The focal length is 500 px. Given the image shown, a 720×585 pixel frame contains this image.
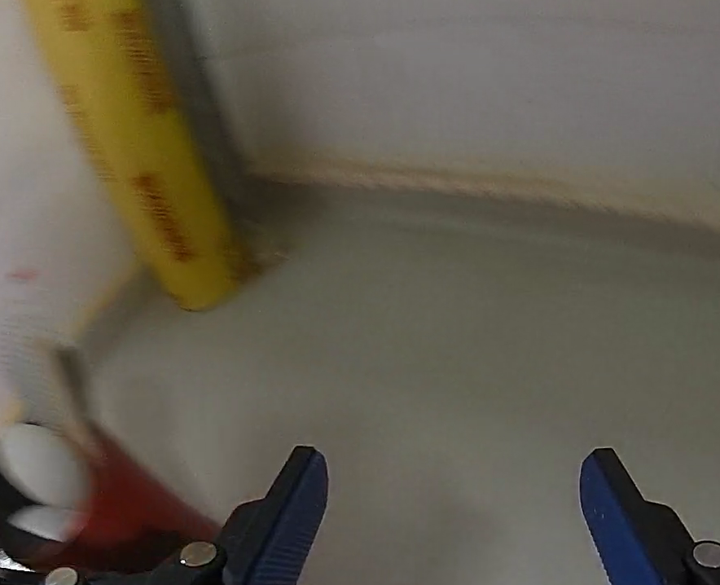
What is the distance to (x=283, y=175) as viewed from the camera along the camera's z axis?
53.5 cm

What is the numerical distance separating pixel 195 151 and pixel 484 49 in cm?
25.2

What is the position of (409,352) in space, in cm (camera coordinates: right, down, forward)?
(3.6, 4.4, 36.8)

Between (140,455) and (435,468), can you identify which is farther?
(140,455)

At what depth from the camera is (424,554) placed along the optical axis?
9.98 inches

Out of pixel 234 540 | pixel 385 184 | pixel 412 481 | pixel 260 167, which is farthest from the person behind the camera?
pixel 260 167

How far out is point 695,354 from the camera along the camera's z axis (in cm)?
28.8

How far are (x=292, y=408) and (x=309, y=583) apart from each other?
13.2 centimetres

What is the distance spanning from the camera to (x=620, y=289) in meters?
0.35

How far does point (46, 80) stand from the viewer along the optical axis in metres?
0.36

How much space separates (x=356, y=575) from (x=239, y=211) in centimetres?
33.0

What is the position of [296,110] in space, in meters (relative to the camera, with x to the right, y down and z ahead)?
(-0.069, -0.183, 0.484)

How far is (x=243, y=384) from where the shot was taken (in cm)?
38.8

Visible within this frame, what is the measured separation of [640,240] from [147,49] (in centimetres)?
42.9

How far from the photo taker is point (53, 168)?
0.39 m

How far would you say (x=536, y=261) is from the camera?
0.40 meters

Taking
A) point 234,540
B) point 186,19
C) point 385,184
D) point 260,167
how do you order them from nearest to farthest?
point 234,540, point 186,19, point 385,184, point 260,167

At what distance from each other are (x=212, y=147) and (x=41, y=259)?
18.8 cm

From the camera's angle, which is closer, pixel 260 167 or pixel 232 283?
pixel 232 283

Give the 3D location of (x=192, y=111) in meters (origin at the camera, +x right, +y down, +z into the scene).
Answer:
(-0.145, -0.151, 0.389)

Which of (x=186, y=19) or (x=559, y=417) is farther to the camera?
(x=186, y=19)

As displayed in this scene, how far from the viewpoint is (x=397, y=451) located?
0.31 m

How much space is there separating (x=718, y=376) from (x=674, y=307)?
6.9 centimetres
